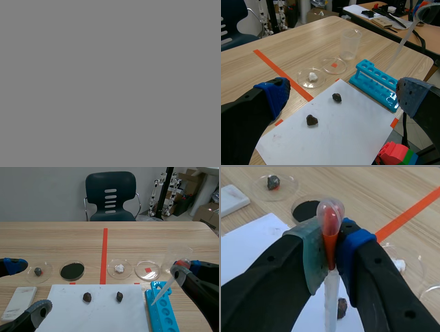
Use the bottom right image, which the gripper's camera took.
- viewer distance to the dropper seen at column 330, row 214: 10.1 cm
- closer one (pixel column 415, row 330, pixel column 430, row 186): pixel column 415, row 330
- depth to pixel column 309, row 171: 57.7 cm
